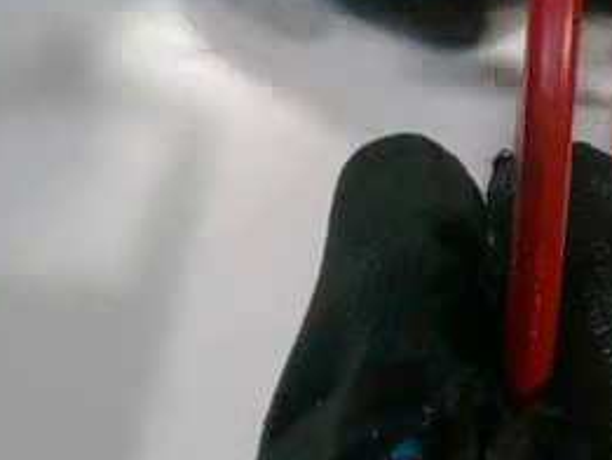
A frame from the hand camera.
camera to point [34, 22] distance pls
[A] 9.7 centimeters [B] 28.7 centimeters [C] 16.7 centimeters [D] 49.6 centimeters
[C] 16.7 centimeters
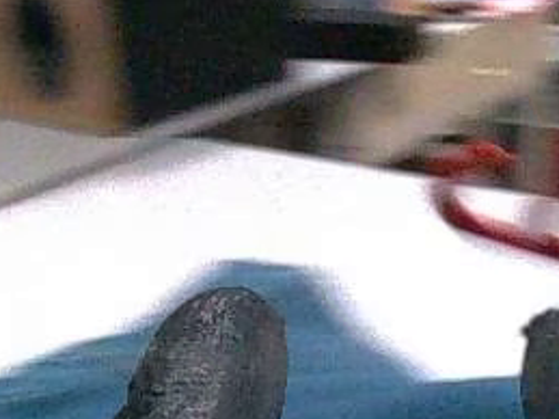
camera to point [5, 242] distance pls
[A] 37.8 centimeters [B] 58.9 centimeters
[B] 58.9 centimeters
